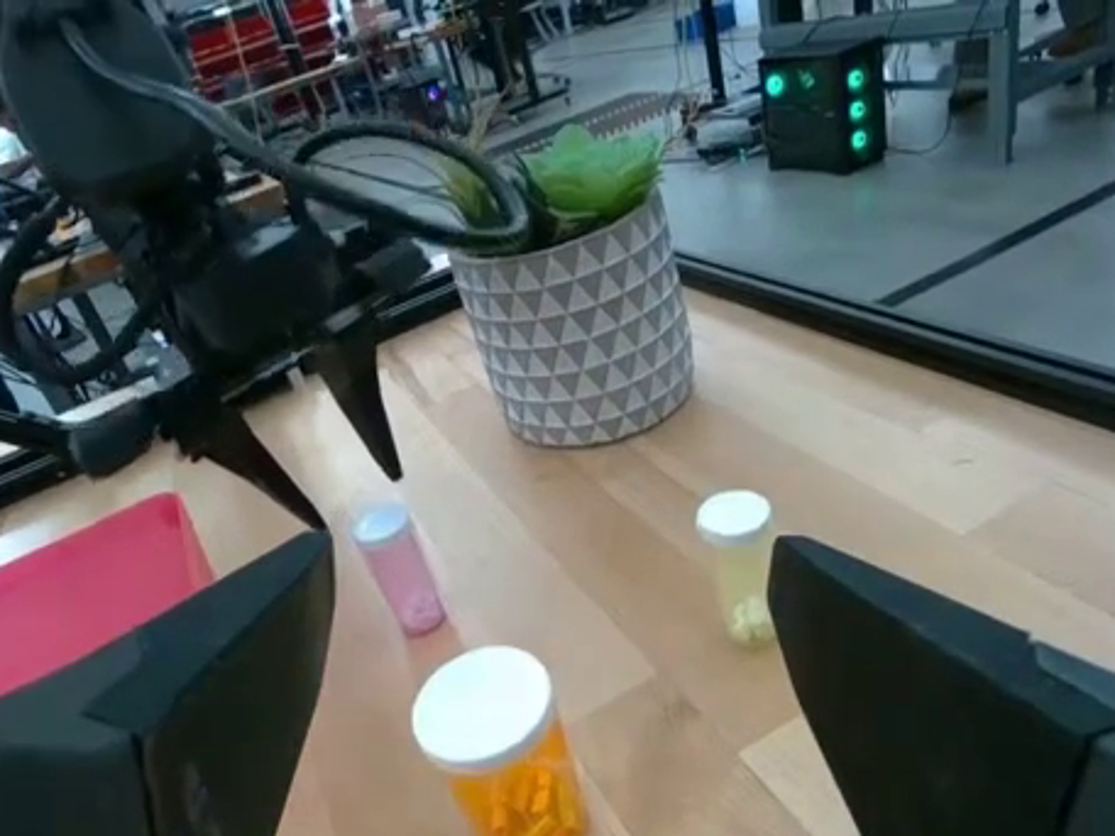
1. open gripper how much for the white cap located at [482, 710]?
I'd estimate 45 mm.
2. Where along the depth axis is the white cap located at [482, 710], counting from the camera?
The depth is 243 mm.
